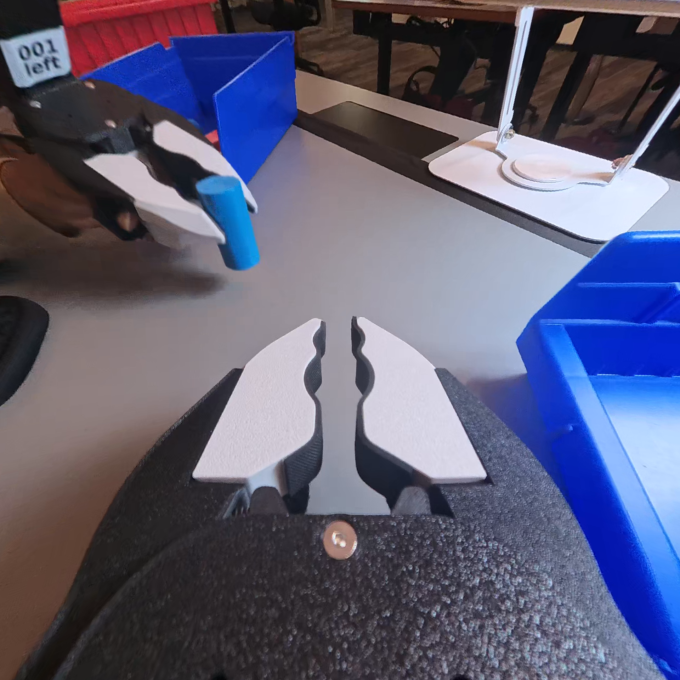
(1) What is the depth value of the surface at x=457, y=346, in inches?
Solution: 8.5 in
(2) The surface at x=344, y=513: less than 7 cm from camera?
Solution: no
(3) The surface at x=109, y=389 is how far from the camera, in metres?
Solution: 0.214 m
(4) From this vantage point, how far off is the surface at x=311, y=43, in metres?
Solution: 3.886 m
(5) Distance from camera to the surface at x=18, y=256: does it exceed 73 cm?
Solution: no
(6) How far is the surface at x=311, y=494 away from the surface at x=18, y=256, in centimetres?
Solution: 41.4 cm
